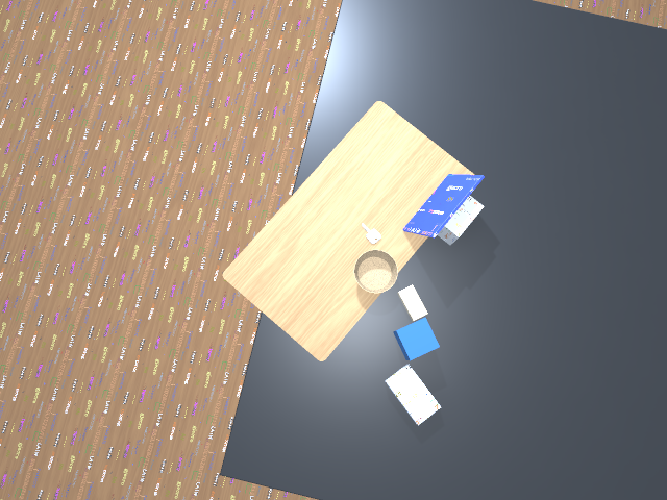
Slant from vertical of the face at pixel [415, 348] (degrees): 90
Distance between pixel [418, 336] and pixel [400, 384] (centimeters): 9.5
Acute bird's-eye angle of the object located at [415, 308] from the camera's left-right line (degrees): 63
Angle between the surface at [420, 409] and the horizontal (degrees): 0
